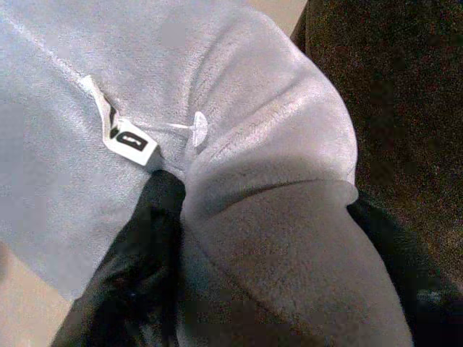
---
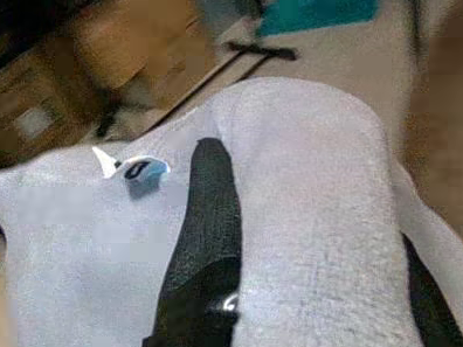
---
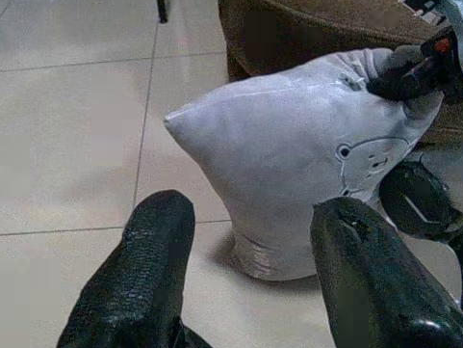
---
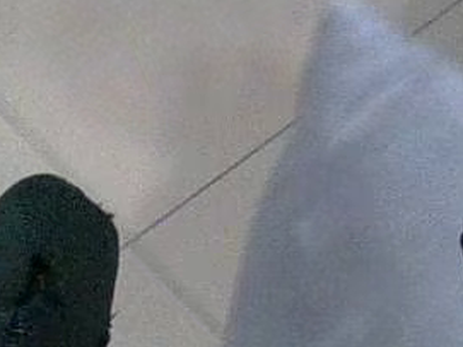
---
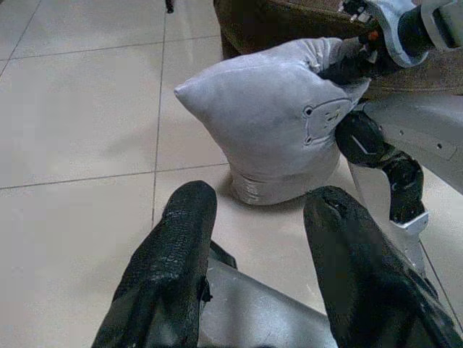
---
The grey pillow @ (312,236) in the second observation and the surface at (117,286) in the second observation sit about 6.9 cm from each other.
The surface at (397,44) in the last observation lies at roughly 30.1 cm from the camera.
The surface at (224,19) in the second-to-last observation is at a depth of 81.0 cm.
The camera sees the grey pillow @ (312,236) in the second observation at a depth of 6.0 cm.
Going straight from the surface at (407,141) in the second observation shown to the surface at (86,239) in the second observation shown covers 39.9 cm.
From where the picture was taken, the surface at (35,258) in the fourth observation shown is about 7.5 cm away.
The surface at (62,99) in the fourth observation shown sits 75.3 cm from the camera.
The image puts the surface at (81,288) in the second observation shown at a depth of 12.5 cm.
